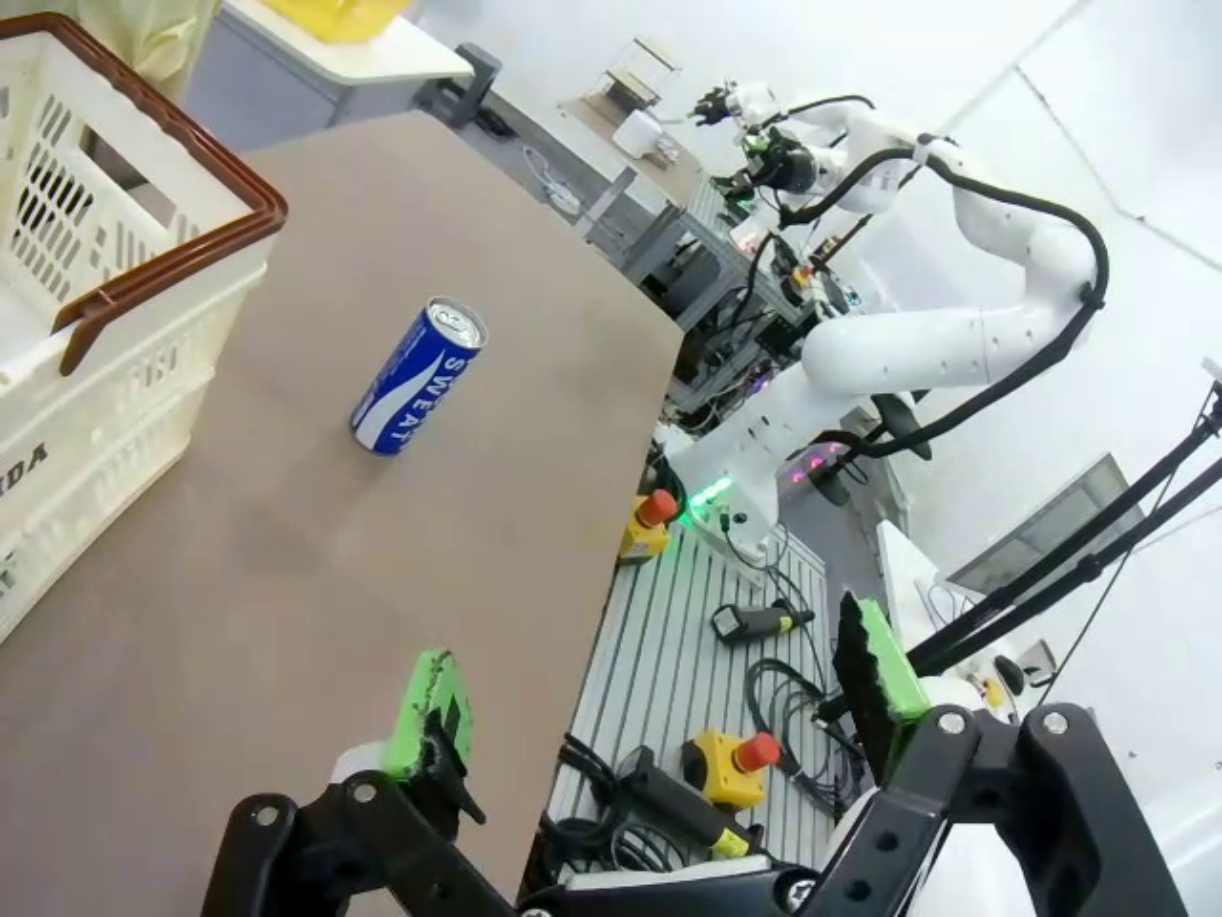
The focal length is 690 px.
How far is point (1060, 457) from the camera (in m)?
3.29
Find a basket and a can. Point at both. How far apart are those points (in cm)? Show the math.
Basket: pixel (117, 289), depth ≈ 21.1 cm
Can: pixel (415, 377), depth ≈ 48.7 cm
Difference across the image ≈ 4.6 cm
Depth difference = 48.7 - 21.1 = 27.6 cm
Straight-line distance = sqrt(difference across the image^2 + depth difference^2) = sqrt(4.6^2 + 27.6^2) = 28.0 cm
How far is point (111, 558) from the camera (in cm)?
33.5
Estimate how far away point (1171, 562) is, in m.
2.23
